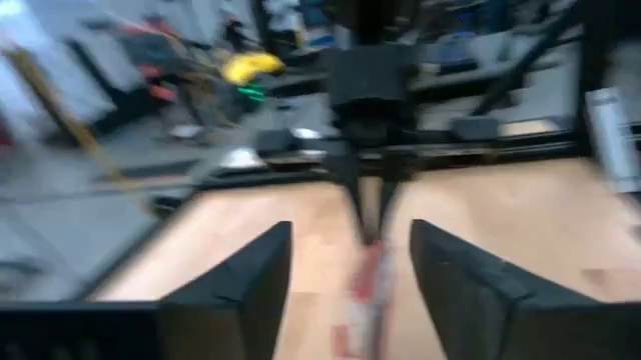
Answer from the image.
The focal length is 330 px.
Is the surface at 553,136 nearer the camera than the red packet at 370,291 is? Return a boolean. False
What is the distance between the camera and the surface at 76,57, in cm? Its depth is about 410.5 centimeters.
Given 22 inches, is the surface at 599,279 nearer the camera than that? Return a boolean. True
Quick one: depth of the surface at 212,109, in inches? Close to 177.6 inches.
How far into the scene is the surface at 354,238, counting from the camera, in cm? The camera is 46.4 centimeters from the surface at 354,238.
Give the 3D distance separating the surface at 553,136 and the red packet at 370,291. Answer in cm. Just about 53.1 centimeters.
